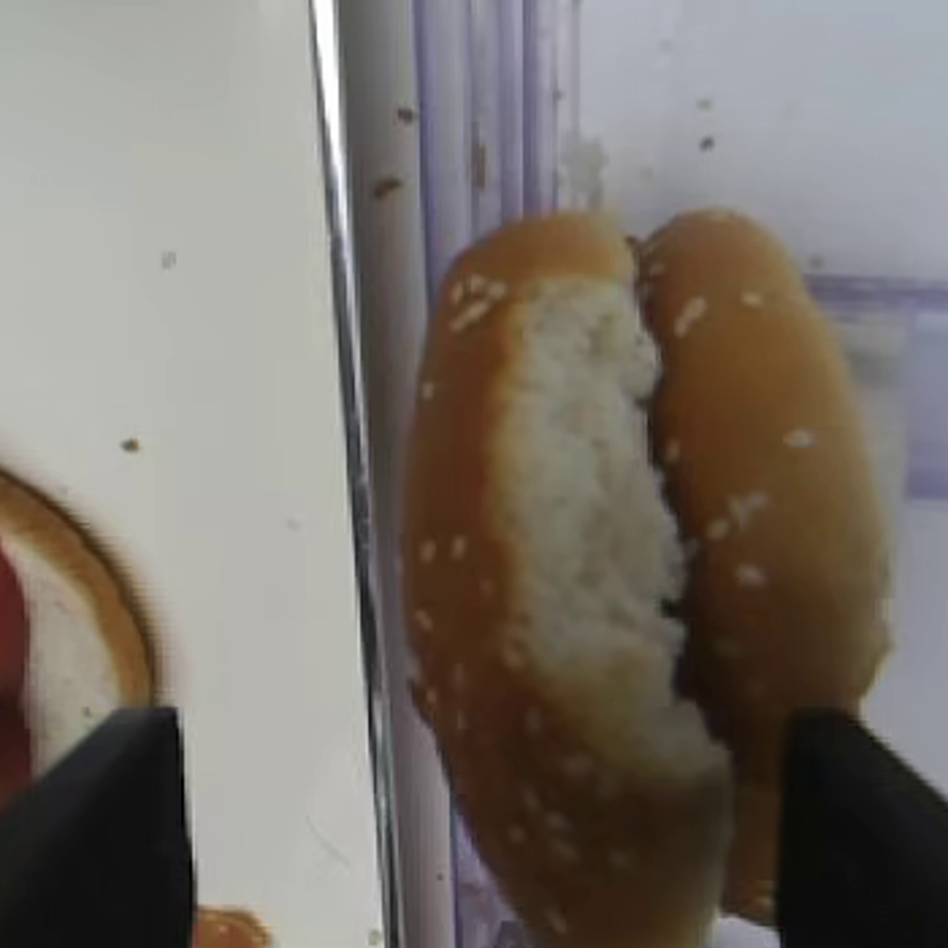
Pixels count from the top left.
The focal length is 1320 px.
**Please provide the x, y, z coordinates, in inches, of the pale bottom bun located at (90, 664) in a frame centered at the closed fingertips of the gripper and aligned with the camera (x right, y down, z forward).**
[-2.7, 0.2, 4.4]

